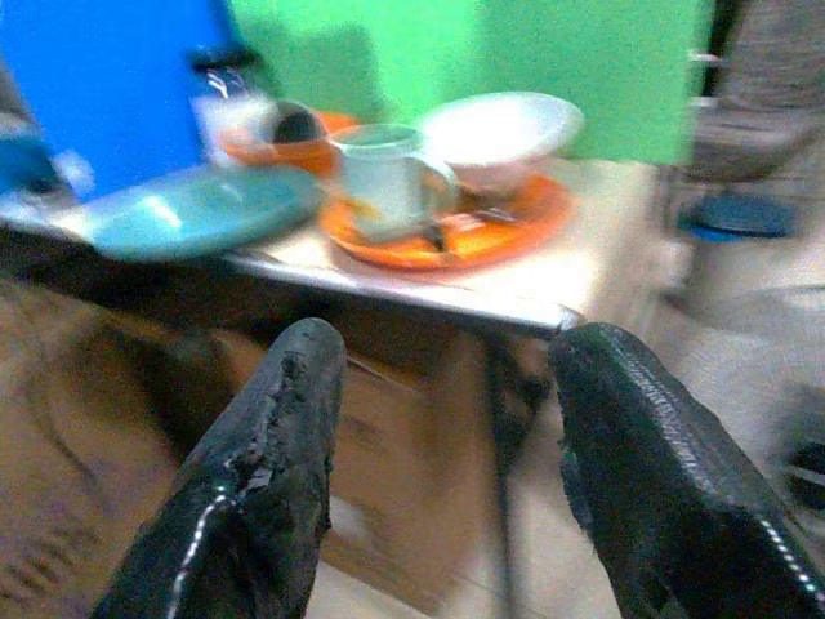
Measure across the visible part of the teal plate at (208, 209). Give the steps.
Physical size ~ 22.1 cm
Edges: (86, 239), (317, 184)
Apparent size = sqrt((317 - 86)**2 + (239 - 184)**2) = 237 px
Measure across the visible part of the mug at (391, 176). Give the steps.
Physical size ~ 7.8 cm
Edges: (346, 193), (434, 161)
Apparent size = sqrt((434 - 346)**2 + (193 - 161)**2) = 94 px
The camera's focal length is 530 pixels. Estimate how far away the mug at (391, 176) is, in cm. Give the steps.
Distance from the camera = focal length * physical size / apparent size = 530 * 7.8 / 94 = 44.0 cm
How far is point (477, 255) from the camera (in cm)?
39.3
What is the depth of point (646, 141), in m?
0.56
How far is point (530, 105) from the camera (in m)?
0.53
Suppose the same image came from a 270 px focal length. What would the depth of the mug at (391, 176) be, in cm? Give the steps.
Distance from the camera = focal length * physical size / apparent size = 270 * 7.8 / 94 = 22.4 cm
